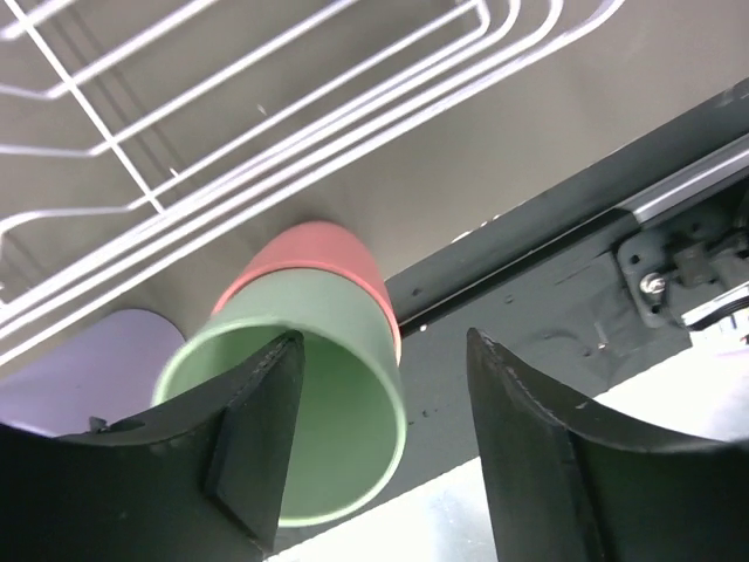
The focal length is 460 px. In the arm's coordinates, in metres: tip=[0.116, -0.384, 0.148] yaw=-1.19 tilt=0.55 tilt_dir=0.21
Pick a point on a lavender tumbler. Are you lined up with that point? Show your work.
Lavender tumbler: at (102, 374)
Going straight down, the gripper lands at: (383, 340)
Offset right in the image ~ -0.126 m
Offset up in the image ~ -0.041 m
Image right, in the arm's axes = (cos(yaw), sin(yaw)) = (cos(-1.19), sin(-1.19)) = (0.372, -0.928)
Image up, in the arm's axes = (-sin(yaw), cos(yaw)) = (0.928, 0.372)
Move = offset right * image right + offset up * image up = -0.126 * (0.372, -0.928) + (-0.041) * (0.928, 0.372) = (-0.085, 0.102) m
New position = tip + move = (0.116, -0.384) + (-0.085, 0.102) = (0.031, -0.282) m
Distance to move = sqrt((-0.085)**2 + 0.102**2) = 0.133 m
Lined up (within 0.02 m)? 0.133 >= 0.02, so no
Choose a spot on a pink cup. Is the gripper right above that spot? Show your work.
Pink cup: at (318, 245)
Going straight down, the gripper lands at: (383, 340)
Offset right in the image ~ -0.023 m
Offset up in the image ~ 0.016 m
Image right, in the arm's axes = (cos(yaw), sin(yaw)) = (cos(-1.19), sin(-1.19)) = (0.372, -0.928)
Image up, in the arm's axes = (-sin(yaw), cos(yaw)) = (0.928, 0.372)
Move = offset right * image right + offset up * image up = -0.023 * (0.372, -0.928) + 0.016 * (0.928, 0.372) = (0.006, 0.027) m
New position = tip + move = (0.116, -0.384) + (0.006, 0.027) = (0.122, -0.357) m
Distance to move = sqrt(0.006**2 + 0.027**2) = 0.028 m
Lined up (within 0.02 m)? 0.028 >= 0.02, so no
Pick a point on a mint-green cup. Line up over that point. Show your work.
Mint-green cup: at (349, 438)
Going straight down, the gripper lands at: (383, 340)
Offset right in the image ~ -0.013 m
Offset up in the image ~ -0.042 m
Image right, in the arm's axes = (cos(yaw), sin(yaw)) = (cos(-1.19), sin(-1.19)) = (0.372, -0.928)
Image up, in the arm's axes = (-sin(yaw), cos(yaw)) = (0.928, 0.372)
Move = offset right * image right + offset up * image up = -0.013 * (0.372, -0.928) + (-0.042) * (0.928, 0.372) = (-0.044, -0.004) m
New position = tip + move = (0.116, -0.384) + (-0.044, -0.004) = (0.072, -0.388) m
Distance to move = sqrt((-0.044)**2 + (-0.004)**2) = 0.044 m
Lined up to begin with (within 0.02 m)? 0.044 >= 0.02, so no
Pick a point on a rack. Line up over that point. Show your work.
Rack: at (453, 55)
Going straight down, the gripper lands at: (383, 340)
Offset right in the image ~ 0.050 m
Offset up in the image ~ 0.102 m
Image right, in the arm's axes = (cos(yaw), sin(yaw)) = (cos(-1.19), sin(-1.19)) = (0.372, -0.928)
Image up, in the arm's axes = (-sin(yaw), cos(yaw)) = (0.928, 0.372)
Move = offset right * image right + offset up * image up = 0.050 * (0.372, -0.928) + 0.102 * (0.928, 0.372) = (0.113, -0.008) m
New position = tip + move = (0.116, -0.384) + (0.113, -0.008) = (0.229, -0.392) m
Distance to move = sqrt(0.113**2 + (-0.008)**2) = 0.113 m
Lined up to begin with (within 0.02 m)? 0.113 >= 0.02, so no
